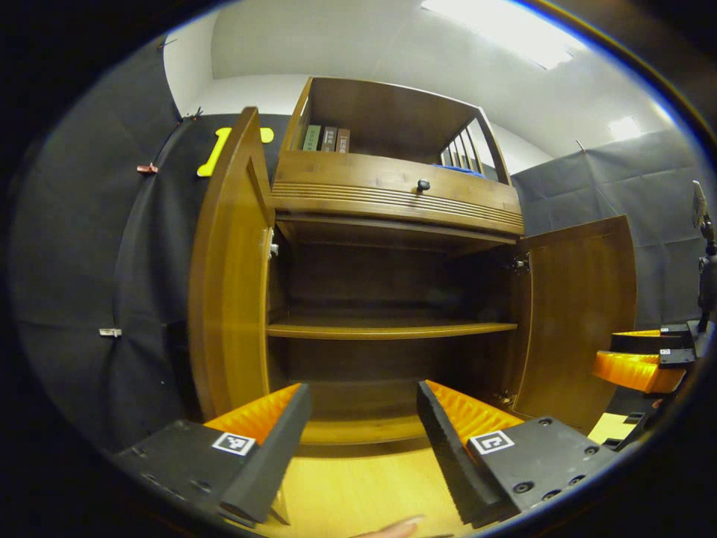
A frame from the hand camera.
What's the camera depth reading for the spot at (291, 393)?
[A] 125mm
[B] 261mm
A
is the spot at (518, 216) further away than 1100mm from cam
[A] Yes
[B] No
B
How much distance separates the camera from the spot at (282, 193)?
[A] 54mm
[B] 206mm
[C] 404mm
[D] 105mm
C
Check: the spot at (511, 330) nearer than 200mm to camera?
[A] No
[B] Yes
A
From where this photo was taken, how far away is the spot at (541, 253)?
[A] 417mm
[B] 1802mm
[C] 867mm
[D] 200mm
A
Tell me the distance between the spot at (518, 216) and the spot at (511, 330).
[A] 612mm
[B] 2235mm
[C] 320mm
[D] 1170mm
C
